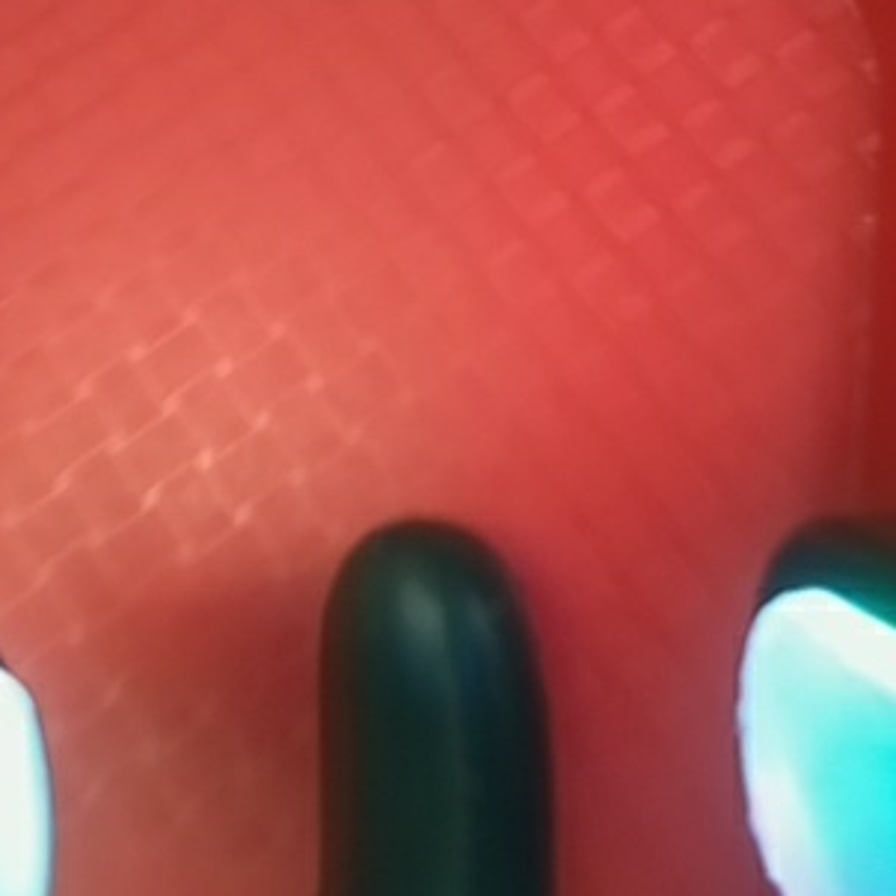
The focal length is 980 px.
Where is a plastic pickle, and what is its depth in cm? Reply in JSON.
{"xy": [434, 766], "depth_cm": 9.5}
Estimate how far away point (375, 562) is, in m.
0.101
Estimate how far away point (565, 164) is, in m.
0.129
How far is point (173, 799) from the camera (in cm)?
11.6
